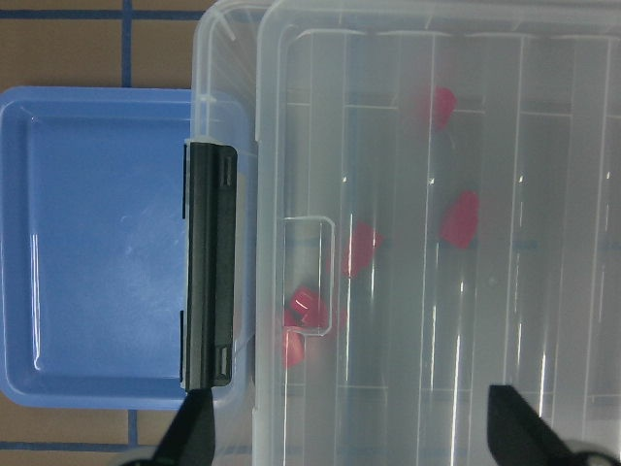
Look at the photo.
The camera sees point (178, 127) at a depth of 47.6 centimeters.
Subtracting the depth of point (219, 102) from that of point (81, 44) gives 13.9 centimeters.
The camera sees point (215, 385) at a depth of 32.8 centimeters.
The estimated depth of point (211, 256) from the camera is 31.8 centimeters.
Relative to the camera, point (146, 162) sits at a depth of 47.9 centimeters.
